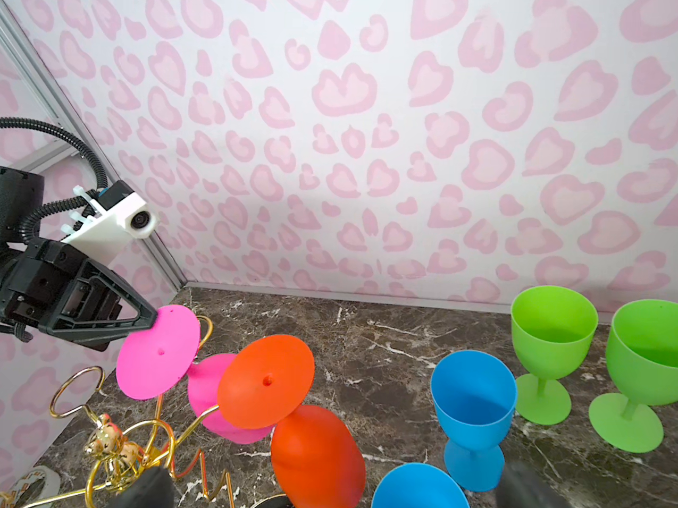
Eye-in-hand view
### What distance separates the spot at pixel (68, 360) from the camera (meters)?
Roughly 0.756 m from the viewpoint.

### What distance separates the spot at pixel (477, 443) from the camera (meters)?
Roughly 0.351 m from the viewpoint.

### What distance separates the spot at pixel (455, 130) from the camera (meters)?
Roughly 0.514 m from the viewpoint.

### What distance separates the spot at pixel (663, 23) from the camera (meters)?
Roughly 0.383 m from the viewpoint.

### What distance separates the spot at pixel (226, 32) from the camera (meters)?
Roughly 0.551 m from the viewpoint.

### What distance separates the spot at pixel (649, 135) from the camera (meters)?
Roughly 0.438 m from the viewpoint.

